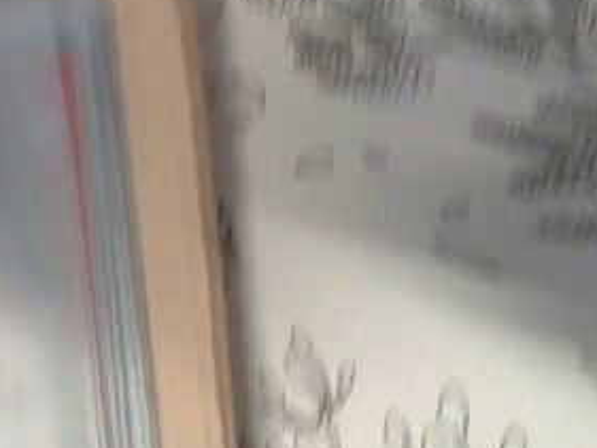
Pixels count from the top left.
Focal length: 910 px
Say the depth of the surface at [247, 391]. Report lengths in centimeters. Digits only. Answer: 14.2
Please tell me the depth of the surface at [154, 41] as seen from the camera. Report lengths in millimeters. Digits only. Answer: 132
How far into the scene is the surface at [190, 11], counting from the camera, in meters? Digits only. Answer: 0.132
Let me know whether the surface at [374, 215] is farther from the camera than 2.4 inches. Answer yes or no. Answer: yes
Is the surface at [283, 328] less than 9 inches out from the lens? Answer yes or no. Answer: yes
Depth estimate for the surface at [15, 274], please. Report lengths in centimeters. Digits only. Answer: 14.8
